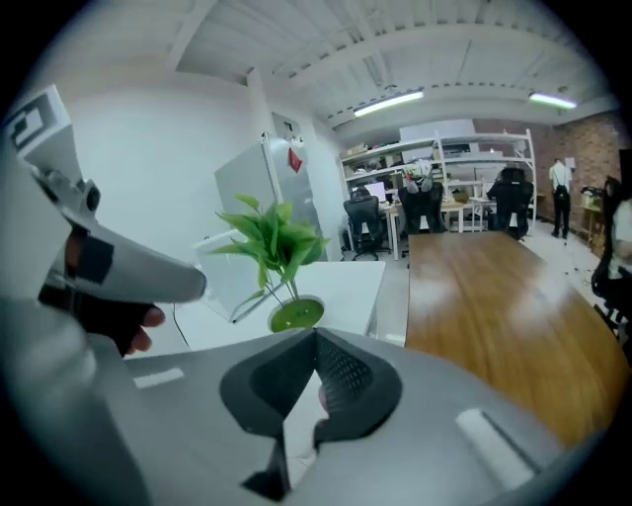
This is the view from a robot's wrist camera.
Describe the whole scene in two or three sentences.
A gripper with dark jaws is in the foreground of an office-like room, facing a white surface with a leafy potted plant beside a wooden table. Behind them are black office chairs, desks and white shelving. A person stands near a brick wall on the right.
What's the camera's distance to the point at [246, 199]? In metres, please. No need to be exact. Digits only.
0.18
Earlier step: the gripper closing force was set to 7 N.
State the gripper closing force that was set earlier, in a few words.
7 N
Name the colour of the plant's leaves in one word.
Green
I want to know how far the plant seen at [278, 248] is from the camera. In metres, please. No need to be exact. Digits only.
0.19
